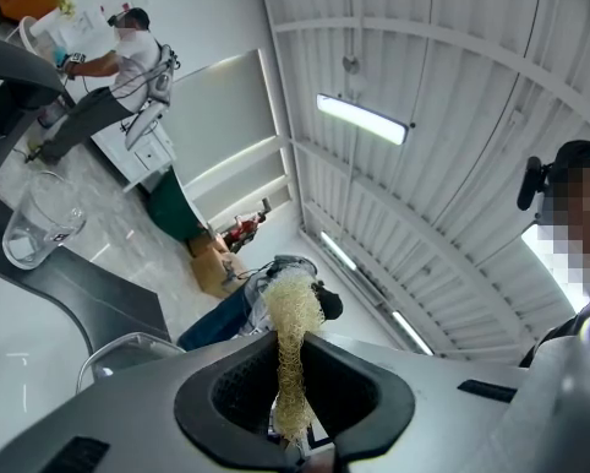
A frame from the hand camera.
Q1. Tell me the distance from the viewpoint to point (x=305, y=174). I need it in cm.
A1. 404.2 cm

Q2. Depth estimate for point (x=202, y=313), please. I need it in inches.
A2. 80.8 in

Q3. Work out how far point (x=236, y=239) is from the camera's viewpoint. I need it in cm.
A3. 351.9 cm

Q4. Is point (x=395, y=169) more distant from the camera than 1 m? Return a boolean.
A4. true

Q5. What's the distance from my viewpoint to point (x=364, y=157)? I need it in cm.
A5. 240.1 cm

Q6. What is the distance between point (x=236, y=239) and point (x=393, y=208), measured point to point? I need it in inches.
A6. 108.3 in

